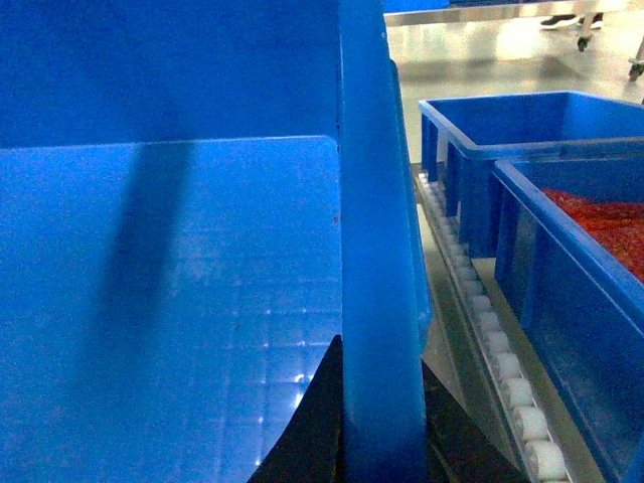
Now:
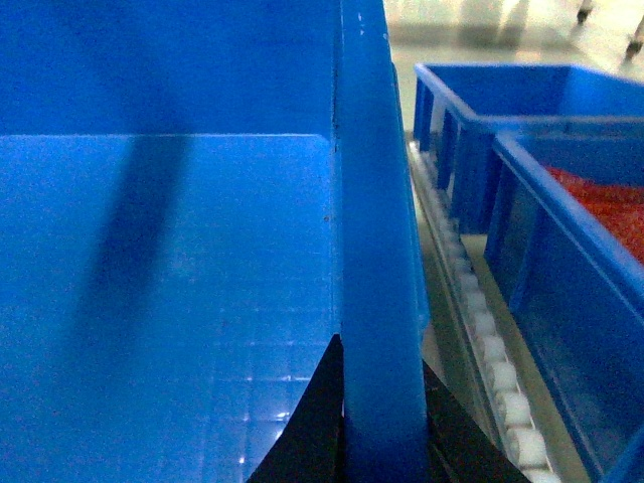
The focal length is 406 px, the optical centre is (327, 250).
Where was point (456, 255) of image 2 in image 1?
[468, 278]
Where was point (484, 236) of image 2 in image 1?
[493, 259]
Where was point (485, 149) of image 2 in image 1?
[487, 176]
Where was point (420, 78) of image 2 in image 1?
[424, 114]
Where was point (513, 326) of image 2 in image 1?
[527, 344]
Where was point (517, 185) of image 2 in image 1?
[519, 208]
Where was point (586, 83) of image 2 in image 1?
[584, 107]
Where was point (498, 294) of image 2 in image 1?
[511, 314]
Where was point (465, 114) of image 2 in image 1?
[466, 144]
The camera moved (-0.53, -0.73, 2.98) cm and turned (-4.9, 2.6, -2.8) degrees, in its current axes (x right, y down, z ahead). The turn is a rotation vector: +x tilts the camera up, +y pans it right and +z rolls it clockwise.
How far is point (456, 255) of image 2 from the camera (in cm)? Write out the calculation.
Match in image 1: (468, 278)
Lens distortion: small
With the camera's turn undone = (468, 278) rotated by (4.9, -2.6, 2.8) degrees = (447, 249)
Shift in x = 447 - 456 = -9 px, too small to triangulate
Estimated depth ≈ 57.5 cm
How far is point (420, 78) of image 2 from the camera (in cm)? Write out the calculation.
Match in image 1: (424, 114)
Lens distortion: small
With the camera's turn undone = (424, 114) rotated by (4.9, -2.6, 2.8) degrees = (415, 80)
Shift in x = 415 - 420 = -5 px, too small to triangulate
Estimated depth ≈ 77.3 cm
